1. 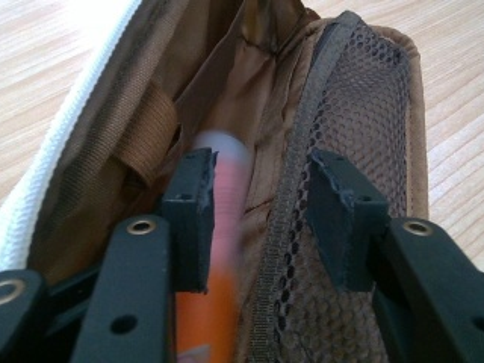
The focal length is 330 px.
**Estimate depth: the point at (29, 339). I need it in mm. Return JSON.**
{"estimate_mm": 50}

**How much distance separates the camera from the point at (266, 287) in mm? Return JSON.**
{"estimate_mm": 106}

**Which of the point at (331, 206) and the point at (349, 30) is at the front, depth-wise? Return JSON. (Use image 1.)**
{"estimate": "point at (331, 206)"}

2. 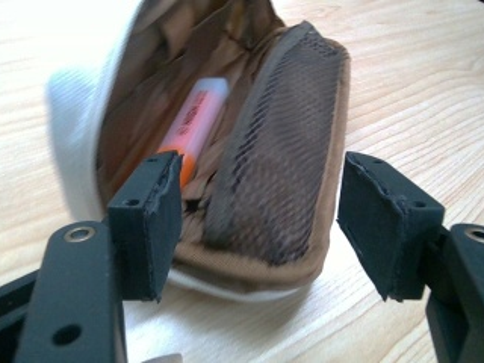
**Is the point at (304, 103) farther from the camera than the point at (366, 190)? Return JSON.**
{"estimate": true}

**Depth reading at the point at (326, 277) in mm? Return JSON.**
{"estimate_mm": 180}

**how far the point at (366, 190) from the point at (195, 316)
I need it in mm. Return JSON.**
{"estimate_mm": 109}

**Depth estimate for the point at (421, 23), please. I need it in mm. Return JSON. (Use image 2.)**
{"estimate_mm": 395}

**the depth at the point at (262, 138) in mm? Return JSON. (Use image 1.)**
{"estimate_mm": 182}

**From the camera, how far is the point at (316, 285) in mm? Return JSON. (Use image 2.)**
{"estimate_mm": 177}

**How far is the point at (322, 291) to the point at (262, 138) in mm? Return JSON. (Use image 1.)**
{"estimate_mm": 99}

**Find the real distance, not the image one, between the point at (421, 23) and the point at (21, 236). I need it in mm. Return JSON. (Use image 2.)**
{"estimate_mm": 458}

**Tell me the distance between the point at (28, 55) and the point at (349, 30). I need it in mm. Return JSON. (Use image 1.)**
{"estimate_mm": 257}

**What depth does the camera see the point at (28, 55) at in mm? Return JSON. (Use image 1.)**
{"estimate_mm": 271}

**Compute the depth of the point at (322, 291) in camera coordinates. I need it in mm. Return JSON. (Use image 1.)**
{"estimate_mm": 103}

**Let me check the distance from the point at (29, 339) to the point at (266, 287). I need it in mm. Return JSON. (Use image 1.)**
{"estimate_mm": 70}

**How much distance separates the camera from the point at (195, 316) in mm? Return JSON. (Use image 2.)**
{"estimate_mm": 160}

